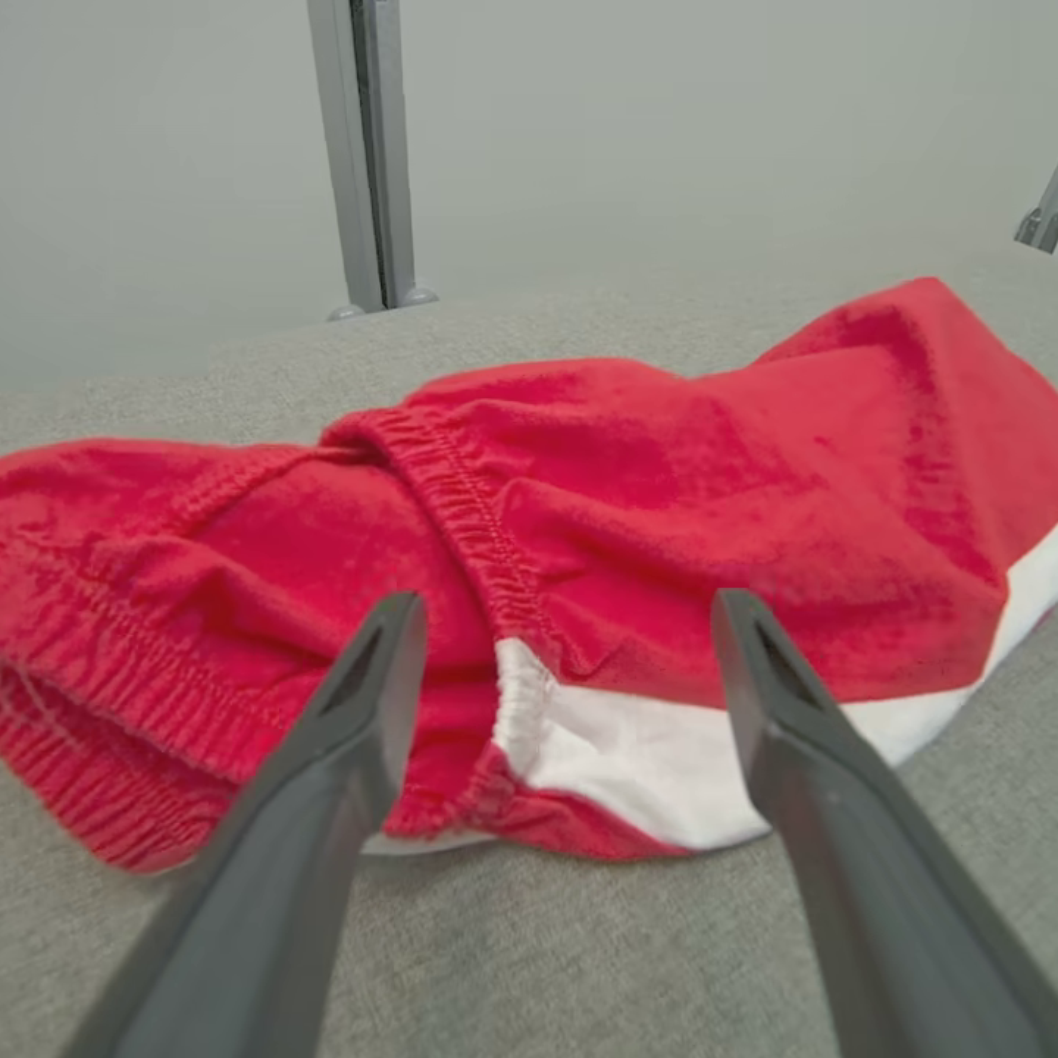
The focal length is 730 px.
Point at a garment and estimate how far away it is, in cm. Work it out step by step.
Pixel: (673, 485)
Edge pixels: (450, 375), (540, 849)
Apparent size = √((540 - 450)² + (849 - 375)²) = 482 px
Physical size ≈ 11.1 cm
Depth = focal length · physical size / apparent size = 730 · 11.1 / 482 = 16.8 cm
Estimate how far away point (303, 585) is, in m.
0.14
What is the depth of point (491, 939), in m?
0.14
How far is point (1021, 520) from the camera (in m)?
0.20
